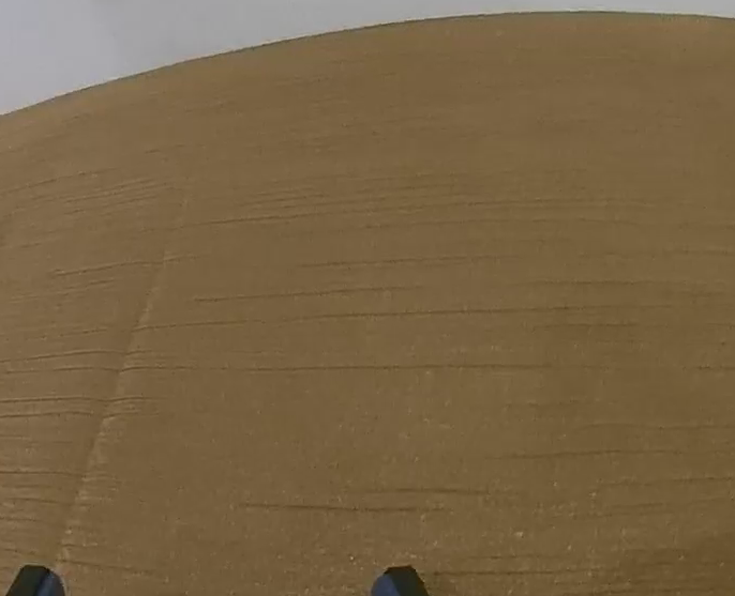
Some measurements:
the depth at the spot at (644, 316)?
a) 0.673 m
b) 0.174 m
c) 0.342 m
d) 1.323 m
b)
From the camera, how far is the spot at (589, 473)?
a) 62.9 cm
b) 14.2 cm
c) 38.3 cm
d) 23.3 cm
b)
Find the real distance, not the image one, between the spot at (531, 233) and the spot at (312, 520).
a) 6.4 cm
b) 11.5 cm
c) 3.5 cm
b)
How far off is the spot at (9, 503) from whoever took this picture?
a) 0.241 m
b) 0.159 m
b)
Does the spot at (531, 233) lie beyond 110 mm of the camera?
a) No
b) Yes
b)
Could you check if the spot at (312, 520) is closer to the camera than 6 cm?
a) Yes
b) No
b)
